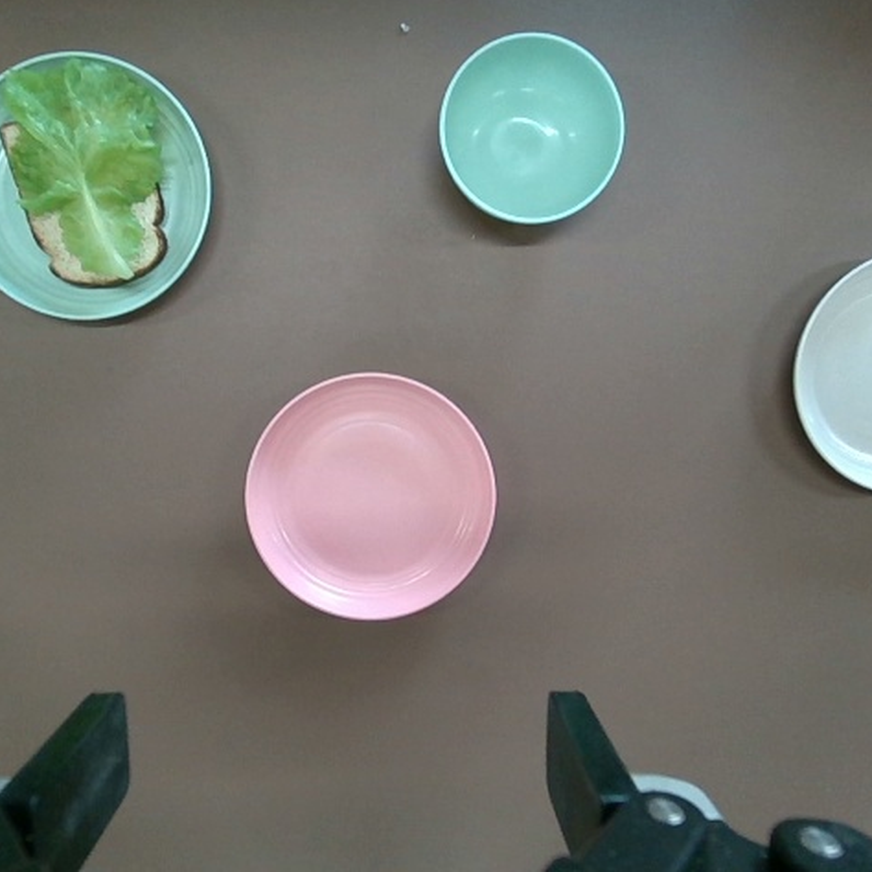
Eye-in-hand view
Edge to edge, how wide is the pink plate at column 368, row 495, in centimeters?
Just about 19.6 centimeters.
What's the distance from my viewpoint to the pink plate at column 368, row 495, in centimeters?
The camera is 58.7 centimeters from the pink plate at column 368, row 495.
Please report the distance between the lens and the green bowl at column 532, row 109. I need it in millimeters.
Its depth is about 547 millimeters.
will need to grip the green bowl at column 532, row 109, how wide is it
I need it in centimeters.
I'd say 13.6 centimeters.
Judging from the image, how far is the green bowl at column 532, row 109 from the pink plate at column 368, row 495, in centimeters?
roughly 32.9 centimeters
